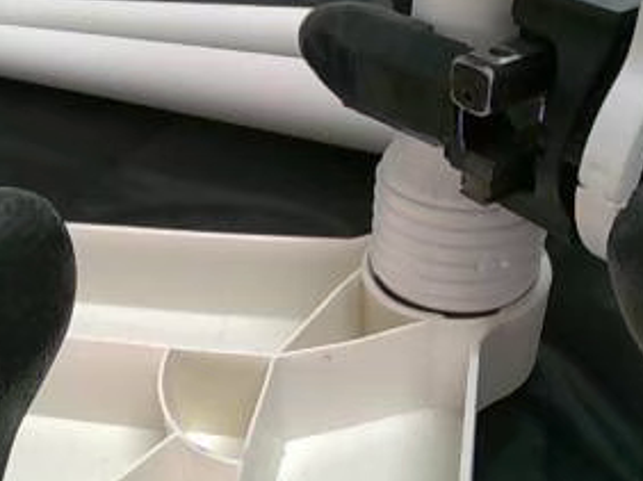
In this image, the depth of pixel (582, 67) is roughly 210 mm.
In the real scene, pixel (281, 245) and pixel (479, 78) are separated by 111 mm, point to point.
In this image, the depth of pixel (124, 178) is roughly 398 mm.
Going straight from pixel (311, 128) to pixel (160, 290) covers 114 mm.
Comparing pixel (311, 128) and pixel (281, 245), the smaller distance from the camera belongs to pixel (281, 245).
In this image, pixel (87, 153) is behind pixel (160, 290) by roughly 100 mm.
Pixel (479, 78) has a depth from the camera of 211 mm.
